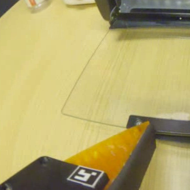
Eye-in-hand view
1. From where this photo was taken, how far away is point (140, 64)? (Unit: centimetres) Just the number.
24.6
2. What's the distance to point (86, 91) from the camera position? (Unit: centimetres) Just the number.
25.2
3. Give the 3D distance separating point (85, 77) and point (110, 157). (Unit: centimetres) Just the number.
16.5
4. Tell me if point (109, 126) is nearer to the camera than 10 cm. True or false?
false
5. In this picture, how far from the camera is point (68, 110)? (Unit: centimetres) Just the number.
24.7
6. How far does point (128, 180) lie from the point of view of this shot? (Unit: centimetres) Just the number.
10.1
